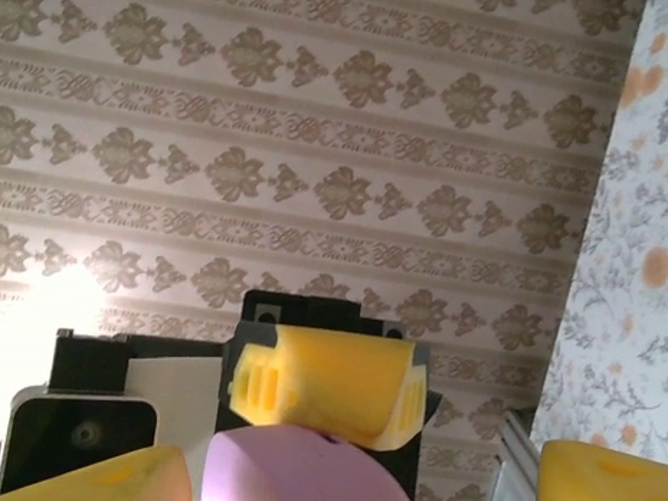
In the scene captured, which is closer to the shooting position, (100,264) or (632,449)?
(632,449)

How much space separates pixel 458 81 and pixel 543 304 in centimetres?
32.2

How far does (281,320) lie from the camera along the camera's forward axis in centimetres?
19.3

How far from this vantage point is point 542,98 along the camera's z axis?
2.301ft

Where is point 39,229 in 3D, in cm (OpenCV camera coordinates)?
(-36.5, -2.6, 70.9)

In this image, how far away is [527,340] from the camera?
77.4 centimetres

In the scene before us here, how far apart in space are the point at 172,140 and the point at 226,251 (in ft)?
0.50

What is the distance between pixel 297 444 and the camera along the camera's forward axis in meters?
0.10

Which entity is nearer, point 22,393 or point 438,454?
point 22,393

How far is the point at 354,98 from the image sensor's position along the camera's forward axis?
693mm

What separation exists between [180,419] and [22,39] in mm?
639

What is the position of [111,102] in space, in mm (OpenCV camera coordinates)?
(-265, -176, 680)

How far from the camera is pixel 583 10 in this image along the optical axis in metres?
0.68

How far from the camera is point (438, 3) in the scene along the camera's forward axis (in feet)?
2.20

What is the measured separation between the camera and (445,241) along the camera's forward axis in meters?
0.74

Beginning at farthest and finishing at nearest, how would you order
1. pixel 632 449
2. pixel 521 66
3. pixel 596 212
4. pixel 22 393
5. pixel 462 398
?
pixel 462 398 > pixel 521 66 > pixel 596 212 > pixel 632 449 > pixel 22 393

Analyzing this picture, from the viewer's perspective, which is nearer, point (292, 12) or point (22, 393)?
point (22, 393)

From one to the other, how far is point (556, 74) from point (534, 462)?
0.49m

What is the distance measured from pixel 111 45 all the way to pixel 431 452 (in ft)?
2.24

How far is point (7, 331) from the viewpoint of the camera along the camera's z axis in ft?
2.41

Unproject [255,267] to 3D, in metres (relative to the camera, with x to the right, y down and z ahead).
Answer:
(-0.101, 0.022, 0.733)

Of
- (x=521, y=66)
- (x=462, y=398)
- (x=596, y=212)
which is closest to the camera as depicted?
(x=596, y=212)

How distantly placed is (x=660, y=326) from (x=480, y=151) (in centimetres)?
30.8
